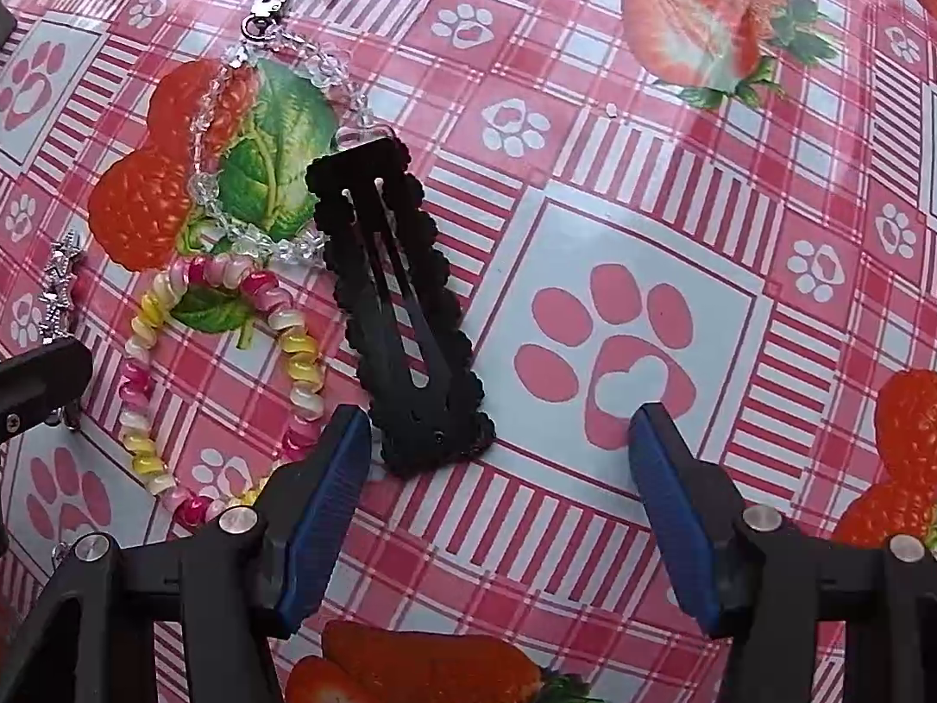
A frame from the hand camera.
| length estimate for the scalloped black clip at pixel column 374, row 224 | 8 cm |
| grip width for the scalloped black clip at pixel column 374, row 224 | 3 cm |
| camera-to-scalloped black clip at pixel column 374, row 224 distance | 13 cm |
